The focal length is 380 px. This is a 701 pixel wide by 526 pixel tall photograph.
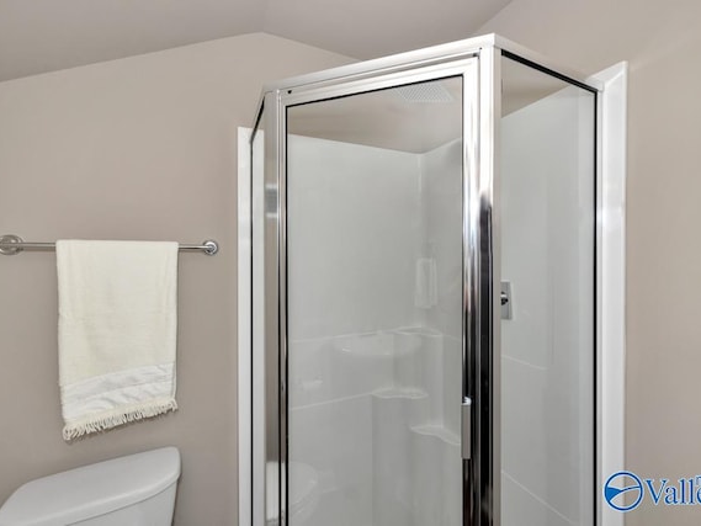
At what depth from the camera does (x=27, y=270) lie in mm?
1187

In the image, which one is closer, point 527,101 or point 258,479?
point 527,101

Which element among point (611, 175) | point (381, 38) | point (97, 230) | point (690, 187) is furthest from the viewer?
point (381, 38)

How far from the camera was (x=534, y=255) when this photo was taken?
0.98 meters

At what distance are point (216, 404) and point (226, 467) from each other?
24 cm

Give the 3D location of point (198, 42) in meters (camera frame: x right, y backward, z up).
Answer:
(-0.53, -1.37, 0.78)

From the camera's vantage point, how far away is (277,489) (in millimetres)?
1069

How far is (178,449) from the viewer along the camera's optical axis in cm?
135

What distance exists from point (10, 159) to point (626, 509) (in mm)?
2002

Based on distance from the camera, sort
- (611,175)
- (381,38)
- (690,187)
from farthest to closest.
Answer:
(381,38) > (611,175) > (690,187)

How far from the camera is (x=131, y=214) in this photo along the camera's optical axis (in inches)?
50.9

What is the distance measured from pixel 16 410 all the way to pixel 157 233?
25.9 inches

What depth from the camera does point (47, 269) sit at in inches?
47.5

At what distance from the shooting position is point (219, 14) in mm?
1249

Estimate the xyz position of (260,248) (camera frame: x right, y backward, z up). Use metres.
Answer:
(-0.29, -1.27, 0.05)

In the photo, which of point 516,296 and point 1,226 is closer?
point 516,296

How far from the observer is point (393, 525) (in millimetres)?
1147

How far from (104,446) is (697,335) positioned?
5.58ft

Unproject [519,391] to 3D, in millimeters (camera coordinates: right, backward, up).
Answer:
(420, -941, -318)

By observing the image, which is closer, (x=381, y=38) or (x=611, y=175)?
(x=611, y=175)

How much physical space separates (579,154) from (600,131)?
0.28ft

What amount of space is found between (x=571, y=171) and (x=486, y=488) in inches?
32.6

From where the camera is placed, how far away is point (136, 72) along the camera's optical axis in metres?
1.29
